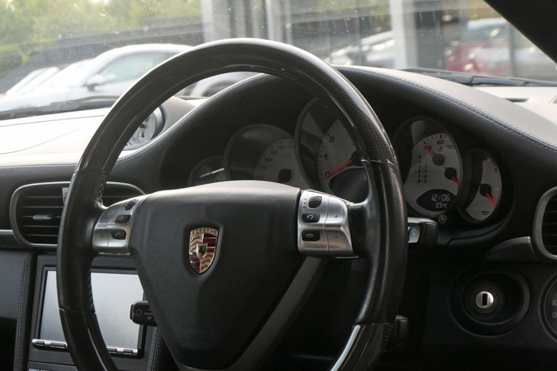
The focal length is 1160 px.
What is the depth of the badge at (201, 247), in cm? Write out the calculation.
Edge pixels: (205, 227), (198, 274)
Real size ~ 4.1 cm
Size in the image = sqrt((205 - 198)**2 + (274 - 227)**2) = 48 px
Distance = focal length * real size / size in the image = 1160 * 4.1 / 48 = 99.1 cm
